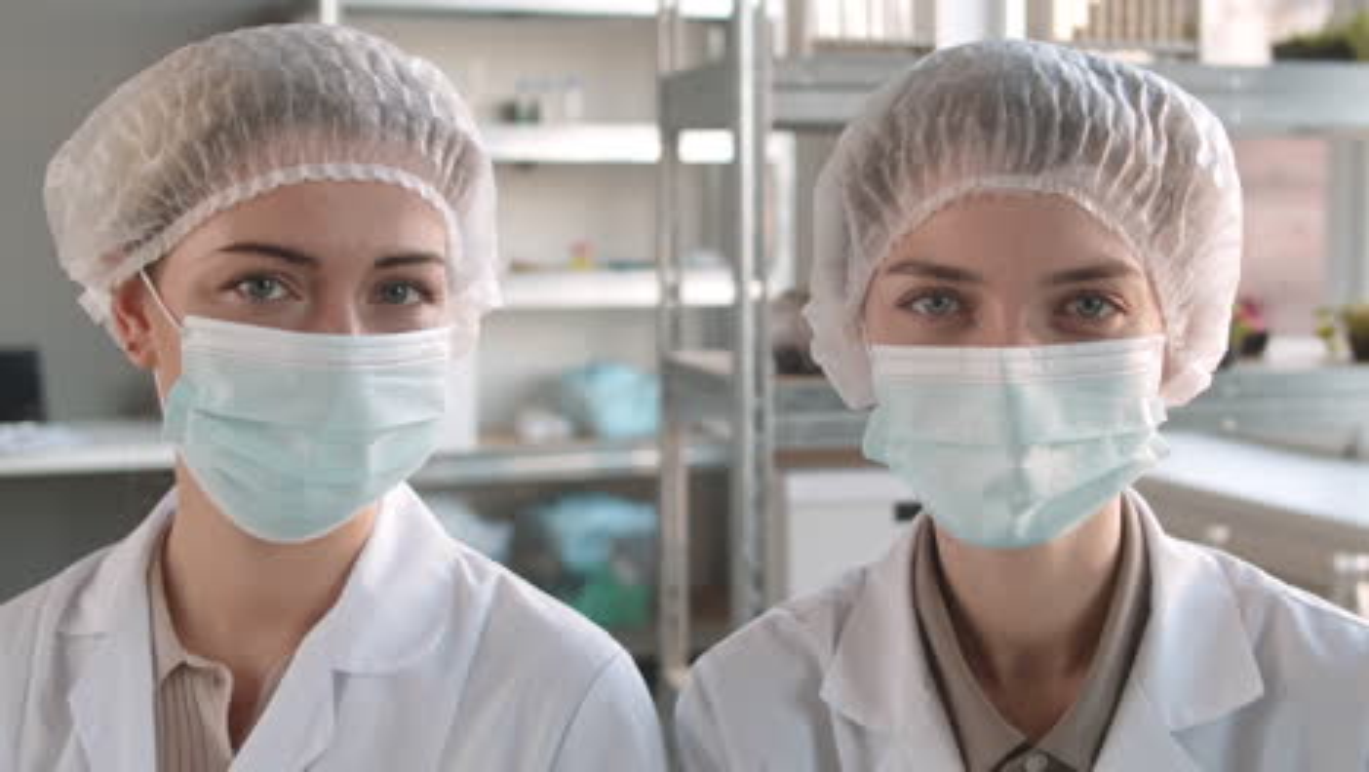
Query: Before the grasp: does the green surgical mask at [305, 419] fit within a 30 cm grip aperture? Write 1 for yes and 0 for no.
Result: 1
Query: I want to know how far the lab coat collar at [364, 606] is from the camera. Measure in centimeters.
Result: 120.0 cm
